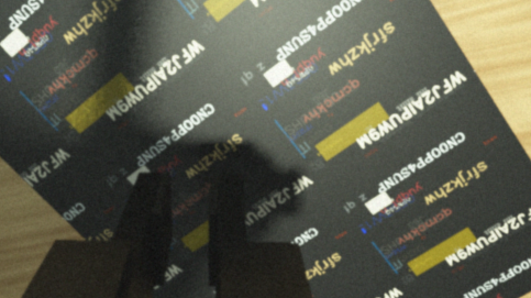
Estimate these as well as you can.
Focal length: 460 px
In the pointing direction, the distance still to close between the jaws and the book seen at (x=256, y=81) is 30mm.
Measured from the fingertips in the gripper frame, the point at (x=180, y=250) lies 7mm left, 38mm down and 29mm forward.
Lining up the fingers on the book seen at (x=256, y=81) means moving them 22mm right and 32mm up.
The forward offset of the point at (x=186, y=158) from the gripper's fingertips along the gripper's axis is 29mm.
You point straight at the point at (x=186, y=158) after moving 4mm left and 2mm up.
